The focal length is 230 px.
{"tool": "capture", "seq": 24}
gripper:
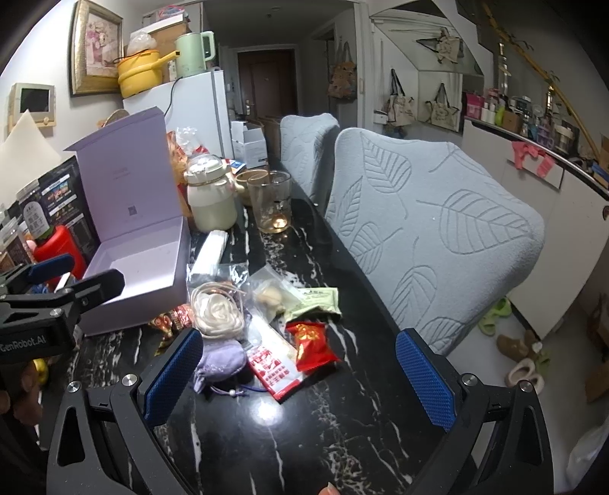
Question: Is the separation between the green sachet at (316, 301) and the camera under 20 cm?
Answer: No.

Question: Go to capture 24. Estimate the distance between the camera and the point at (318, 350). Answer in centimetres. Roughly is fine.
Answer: Looking through the camera, the point at (318, 350) is about 24 cm away.

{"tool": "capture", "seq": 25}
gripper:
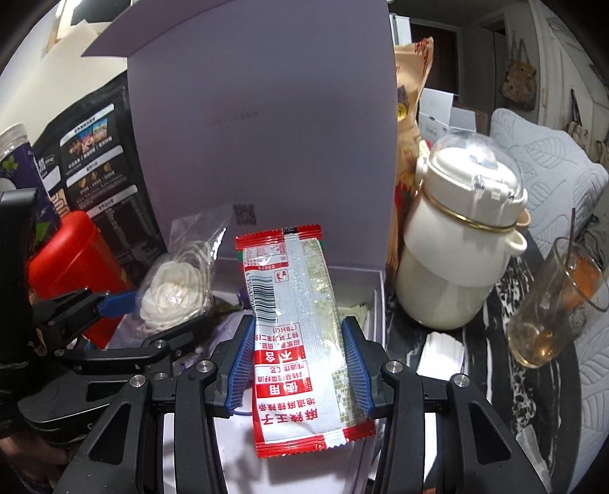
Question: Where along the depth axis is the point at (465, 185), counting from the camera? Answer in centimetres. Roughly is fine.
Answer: The distance from the camera to the point at (465, 185) is 11 cm.

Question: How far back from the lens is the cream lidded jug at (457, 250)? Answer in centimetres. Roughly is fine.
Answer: The distance between the lens and the cream lidded jug at (457, 250) is 13 cm.

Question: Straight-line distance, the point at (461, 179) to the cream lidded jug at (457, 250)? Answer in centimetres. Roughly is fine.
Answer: A string stretched from the point at (461, 179) to the cream lidded jug at (457, 250) would measure 5 cm.

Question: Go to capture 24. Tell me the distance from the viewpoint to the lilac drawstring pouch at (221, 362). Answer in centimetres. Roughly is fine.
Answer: Looking through the camera, the lilac drawstring pouch at (221, 362) is about 22 cm away.

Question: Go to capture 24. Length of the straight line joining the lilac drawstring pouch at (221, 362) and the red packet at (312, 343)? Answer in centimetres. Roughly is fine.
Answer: The direct distance between the lilac drawstring pouch at (221, 362) and the red packet at (312, 343) works out to 10 cm.

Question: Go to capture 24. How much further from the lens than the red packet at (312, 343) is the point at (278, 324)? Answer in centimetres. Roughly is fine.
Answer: How much farther the point at (278, 324) is than the red packet at (312, 343) from the camera: 6 cm.

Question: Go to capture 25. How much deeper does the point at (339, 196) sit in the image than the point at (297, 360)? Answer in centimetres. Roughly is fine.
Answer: Measured from the camera, the point at (339, 196) sits behind the point at (297, 360) by 5 cm.

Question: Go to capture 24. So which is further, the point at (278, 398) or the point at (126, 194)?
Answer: Of the point at (278, 398) and the point at (126, 194), the one sitting further away is the point at (126, 194).

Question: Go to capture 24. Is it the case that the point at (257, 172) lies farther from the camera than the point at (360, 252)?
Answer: Yes.

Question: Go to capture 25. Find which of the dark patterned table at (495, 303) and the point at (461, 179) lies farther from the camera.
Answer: For the dark patterned table at (495, 303) versus the point at (461, 179), the deeper object is the dark patterned table at (495, 303).

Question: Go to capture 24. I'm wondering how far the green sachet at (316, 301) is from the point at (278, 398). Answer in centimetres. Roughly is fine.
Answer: The straight-line distance between the point at (278, 398) and the green sachet at (316, 301) is 14 cm.

